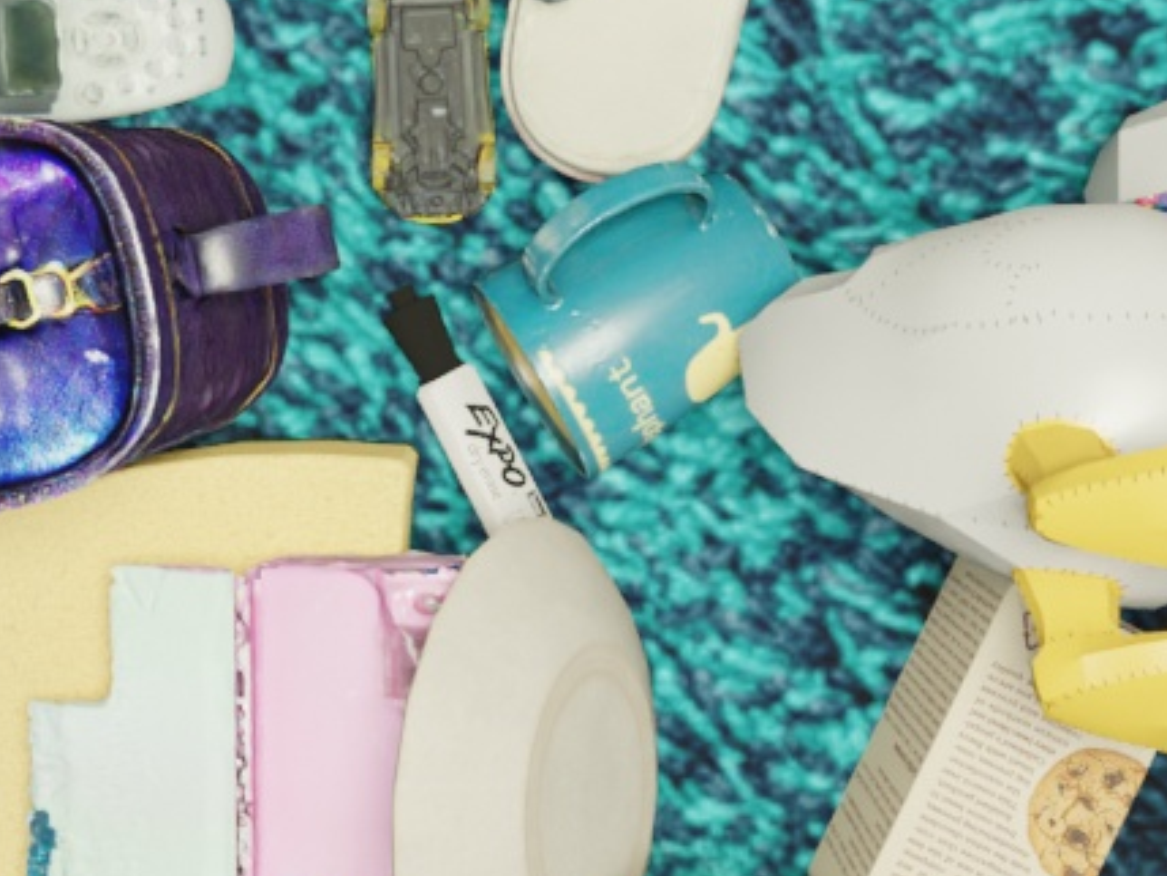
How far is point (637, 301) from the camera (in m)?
0.87
